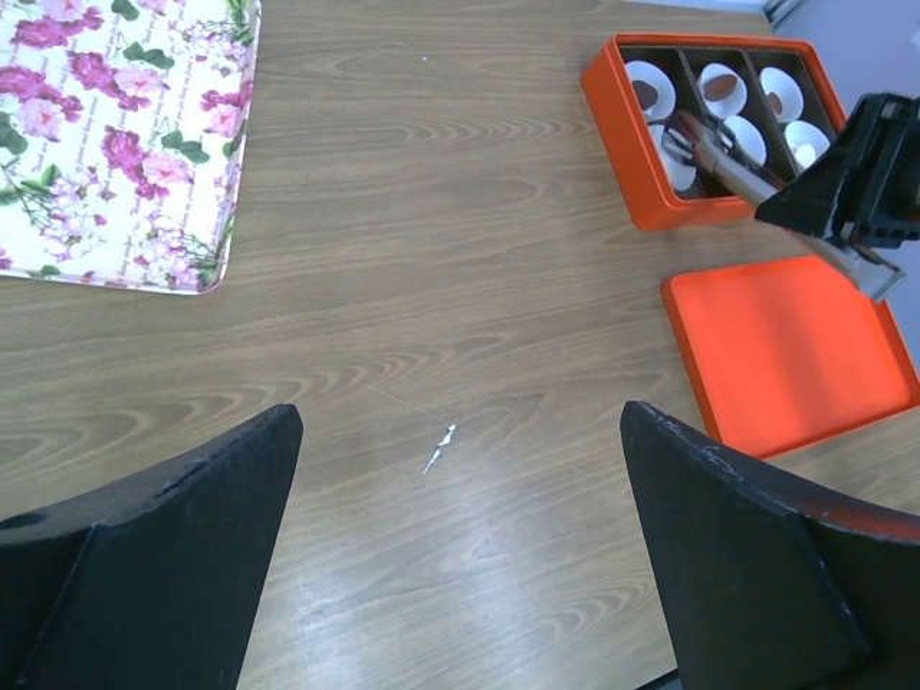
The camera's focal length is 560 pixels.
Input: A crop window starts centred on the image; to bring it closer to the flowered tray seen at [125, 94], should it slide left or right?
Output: Left.
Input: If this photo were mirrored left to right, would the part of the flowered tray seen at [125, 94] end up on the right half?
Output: Yes.
